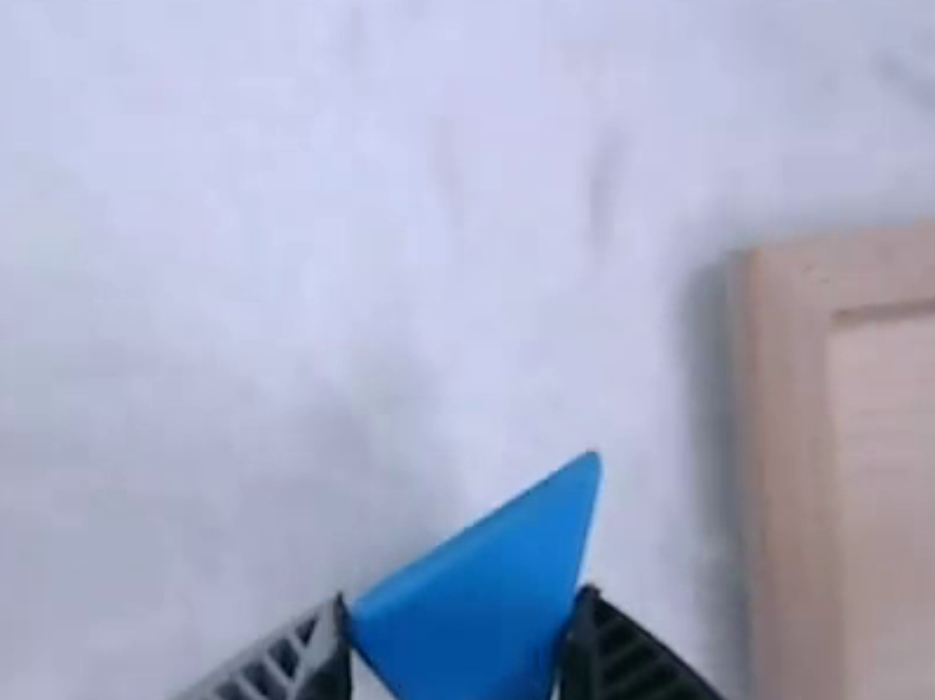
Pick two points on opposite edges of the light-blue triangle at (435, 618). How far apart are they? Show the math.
Physical size ≈ 2.3 cm
Endpoints: (355, 600), (558, 646)
Apparent size = √((558 - 355)² + (646 - 600)²) = 208 px
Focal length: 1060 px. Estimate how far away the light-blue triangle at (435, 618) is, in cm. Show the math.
Depth = focal length · physical size / apparent size = 1060 · 2.3 / 208 = 11.7 cm
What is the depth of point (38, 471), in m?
0.137
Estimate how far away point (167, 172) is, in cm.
13.3
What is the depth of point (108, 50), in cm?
13.1
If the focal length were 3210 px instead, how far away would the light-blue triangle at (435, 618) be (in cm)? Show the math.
Depth = focal length · physical size / apparent size = 3210 · 2.3 / 208 = 35.5 cm
